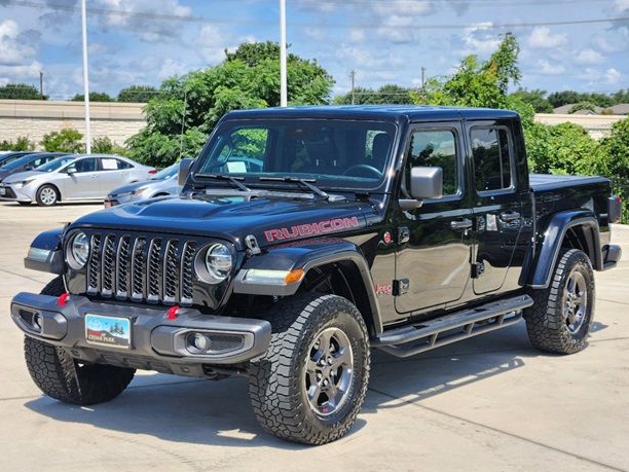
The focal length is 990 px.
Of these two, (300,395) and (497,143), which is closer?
(300,395)

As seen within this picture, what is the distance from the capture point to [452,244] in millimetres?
6991

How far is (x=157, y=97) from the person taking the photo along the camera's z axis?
3058 cm

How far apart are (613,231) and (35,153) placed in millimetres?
19806

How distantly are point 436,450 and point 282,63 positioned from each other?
704 inches

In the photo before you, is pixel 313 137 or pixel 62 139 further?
pixel 62 139

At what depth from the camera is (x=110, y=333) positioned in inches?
218

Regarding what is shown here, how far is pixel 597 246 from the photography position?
28.7 feet

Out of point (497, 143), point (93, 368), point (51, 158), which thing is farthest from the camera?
point (51, 158)

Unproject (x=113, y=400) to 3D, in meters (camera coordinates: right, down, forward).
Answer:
(-1.36, 1.11, 6.73)

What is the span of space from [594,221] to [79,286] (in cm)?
469

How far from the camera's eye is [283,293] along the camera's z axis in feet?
17.4

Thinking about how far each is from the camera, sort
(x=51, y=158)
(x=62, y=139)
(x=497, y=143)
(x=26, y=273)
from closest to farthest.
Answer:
(x=497, y=143)
(x=26, y=273)
(x=51, y=158)
(x=62, y=139)

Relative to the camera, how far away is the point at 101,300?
19.3ft

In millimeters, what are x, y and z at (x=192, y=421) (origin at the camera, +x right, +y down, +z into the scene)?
(-763, 1159, 6220)

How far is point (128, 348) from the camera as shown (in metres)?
5.47

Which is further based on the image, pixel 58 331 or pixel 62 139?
pixel 62 139

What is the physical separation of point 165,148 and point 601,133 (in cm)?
3250

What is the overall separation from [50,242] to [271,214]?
56.8 inches

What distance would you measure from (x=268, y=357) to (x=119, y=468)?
98 cm

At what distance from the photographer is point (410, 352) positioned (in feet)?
21.1

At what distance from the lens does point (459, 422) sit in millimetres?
6245

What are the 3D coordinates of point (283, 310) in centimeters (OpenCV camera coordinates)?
(-18, 42, 559)
